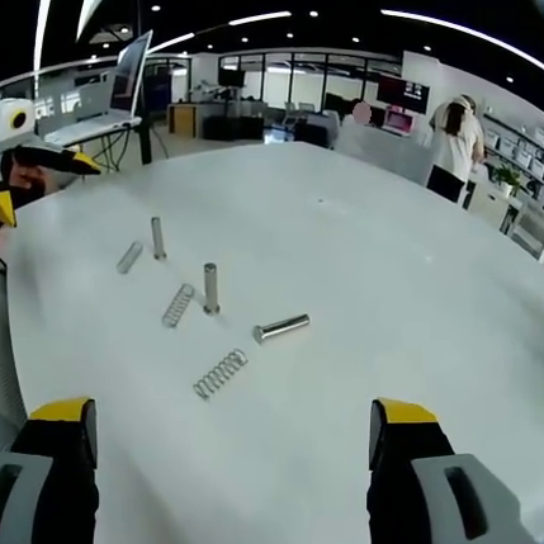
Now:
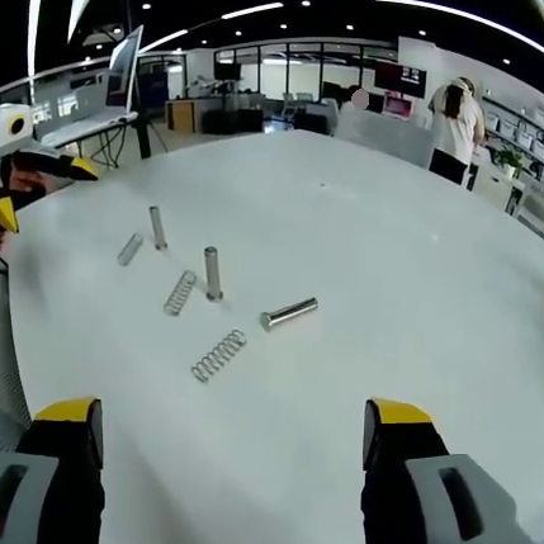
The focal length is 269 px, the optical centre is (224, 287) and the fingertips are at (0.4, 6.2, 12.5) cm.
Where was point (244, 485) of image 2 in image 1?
[237, 498]
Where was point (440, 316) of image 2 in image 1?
[431, 335]
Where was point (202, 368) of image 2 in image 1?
[203, 386]
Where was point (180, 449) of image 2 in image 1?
[175, 461]
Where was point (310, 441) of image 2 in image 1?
[300, 455]
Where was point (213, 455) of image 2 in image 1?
[208, 469]
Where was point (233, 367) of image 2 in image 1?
[232, 384]
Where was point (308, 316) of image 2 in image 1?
[300, 331]
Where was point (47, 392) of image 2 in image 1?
[45, 394]
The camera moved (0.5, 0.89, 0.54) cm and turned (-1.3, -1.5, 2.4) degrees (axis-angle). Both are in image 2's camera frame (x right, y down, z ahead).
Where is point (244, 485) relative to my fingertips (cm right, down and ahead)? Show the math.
In image 1: (237, 498)
Lens distortion: too large to triangulate
Estimated depth ≈ 14.0 cm
Right of the camera ≈ 1.3 cm
Down from the camera ≈ 12.9 cm
From the fingertips = (right, down, depth) - fingertips = (1.3, 12.9, 14.0) - (0.4, 6.2, 12.5) = (0.9, 6.7, 1.5) cm
Between the fingers? no
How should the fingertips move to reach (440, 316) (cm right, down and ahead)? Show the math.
In image 1: (431, 335)
Lens distortion: too large to triangulate
Estimated depth ≈ 23.4 cm
Right of the camera ≈ 24.9 cm
Down from the camera ≈ 3.4 cm
From the fingertips = (right, down, depth) - fingertips = (24.9, 3.4, 23.4) - (0.4, 6.2, 12.5) = (24.5, -2.8, 10.9) cm
Between the fingers? no
